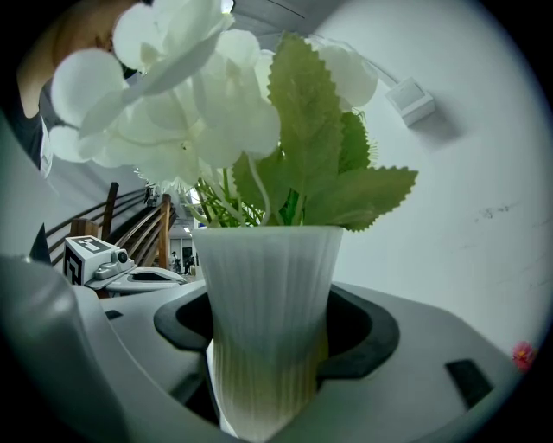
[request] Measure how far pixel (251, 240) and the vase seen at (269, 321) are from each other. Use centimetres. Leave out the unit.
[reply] 5.0
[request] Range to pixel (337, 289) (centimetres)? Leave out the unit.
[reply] 8.3
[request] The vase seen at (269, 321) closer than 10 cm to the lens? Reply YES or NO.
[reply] YES.
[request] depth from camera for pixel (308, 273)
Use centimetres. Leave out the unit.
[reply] 6.6
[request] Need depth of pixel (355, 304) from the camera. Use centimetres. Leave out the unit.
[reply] 6.1
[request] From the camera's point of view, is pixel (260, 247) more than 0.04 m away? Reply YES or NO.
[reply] YES.
